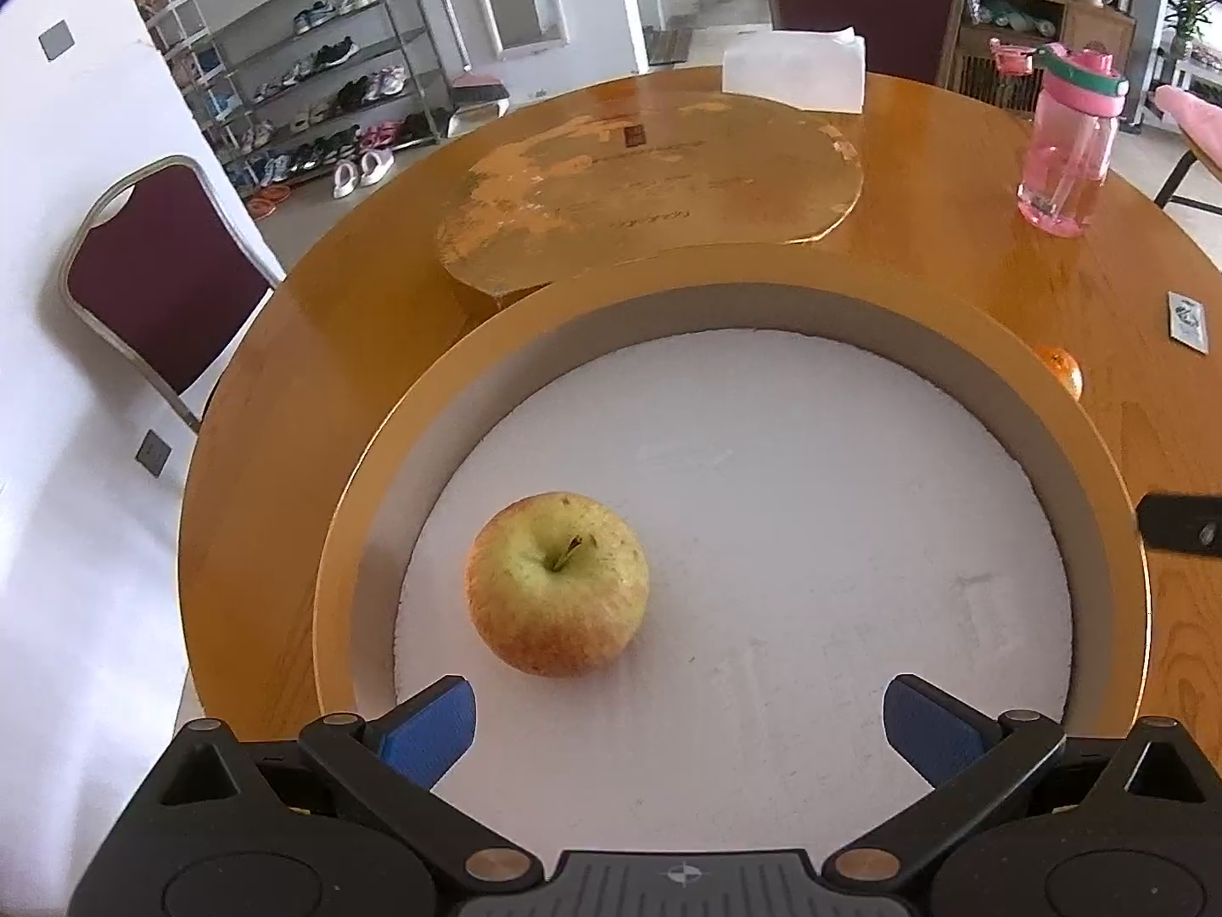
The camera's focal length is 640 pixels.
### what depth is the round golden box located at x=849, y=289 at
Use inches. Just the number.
13

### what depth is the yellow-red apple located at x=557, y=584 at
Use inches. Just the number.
9

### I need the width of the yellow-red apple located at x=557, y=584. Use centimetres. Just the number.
7

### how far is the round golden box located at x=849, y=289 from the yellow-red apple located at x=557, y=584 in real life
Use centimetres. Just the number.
22

